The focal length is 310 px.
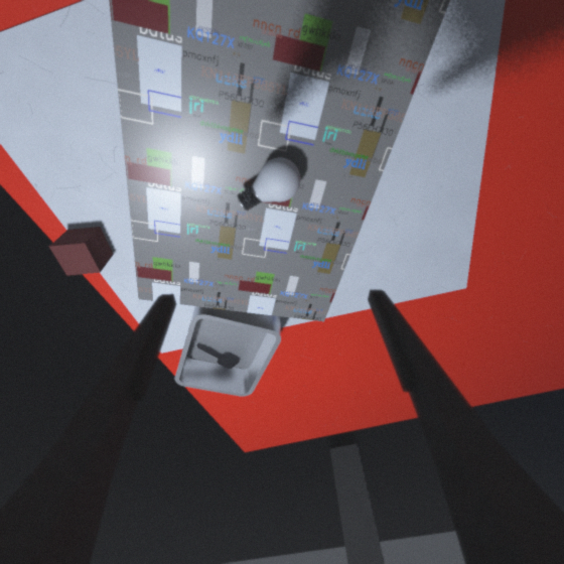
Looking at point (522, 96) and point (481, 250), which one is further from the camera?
point (481, 250)

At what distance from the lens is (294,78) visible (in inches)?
6.36

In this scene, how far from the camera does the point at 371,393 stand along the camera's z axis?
1.324ft

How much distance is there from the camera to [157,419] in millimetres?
1762

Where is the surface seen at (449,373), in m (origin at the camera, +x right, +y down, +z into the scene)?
(0.208, 0.113, 0.384)

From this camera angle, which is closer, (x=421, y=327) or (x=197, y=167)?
(x=197, y=167)

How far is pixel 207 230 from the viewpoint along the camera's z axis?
0.697 feet

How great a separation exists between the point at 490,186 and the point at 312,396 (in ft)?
0.990

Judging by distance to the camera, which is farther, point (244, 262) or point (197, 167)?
point (244, 262)

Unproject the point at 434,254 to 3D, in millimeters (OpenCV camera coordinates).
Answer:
(134, -24, 272)

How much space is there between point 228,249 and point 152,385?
157.8cm

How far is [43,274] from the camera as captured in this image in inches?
44.78

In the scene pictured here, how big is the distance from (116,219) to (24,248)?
1128 mm

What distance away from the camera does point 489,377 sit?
0.392m

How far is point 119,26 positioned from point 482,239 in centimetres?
29.2

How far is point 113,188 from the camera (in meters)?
0.226

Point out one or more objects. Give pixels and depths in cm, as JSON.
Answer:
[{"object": "book", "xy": [247, 113], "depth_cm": 17.0}, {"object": "cube", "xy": [82, 251], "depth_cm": 22.7}, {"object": "tray", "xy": [232, 341], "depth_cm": 32.5}, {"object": "key", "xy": [223, 359], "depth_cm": 33.6}, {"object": "bulb", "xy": [272, 183], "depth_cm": 17.1}]

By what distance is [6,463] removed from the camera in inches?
79.24
